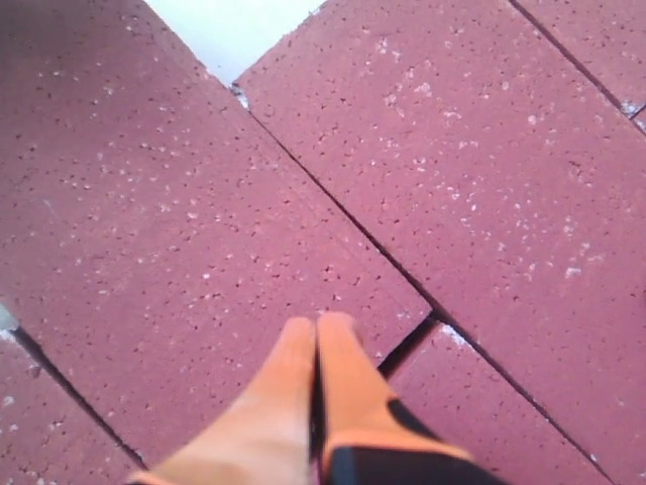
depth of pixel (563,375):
20.5 cm
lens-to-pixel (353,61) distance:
21.4 cm
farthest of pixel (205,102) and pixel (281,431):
pixel (205,102)
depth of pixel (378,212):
20.7 cm
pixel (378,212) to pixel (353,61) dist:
6.6 cm
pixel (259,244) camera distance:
19.9 cm
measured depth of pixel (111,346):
19.1 cm
